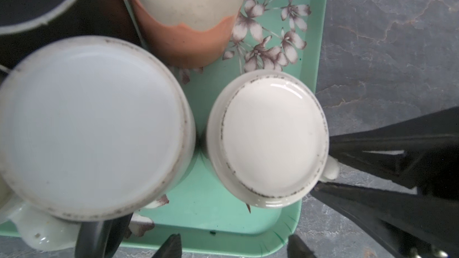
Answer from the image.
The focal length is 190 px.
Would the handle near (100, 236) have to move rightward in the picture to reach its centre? yes
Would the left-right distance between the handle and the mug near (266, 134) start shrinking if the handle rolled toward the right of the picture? yes
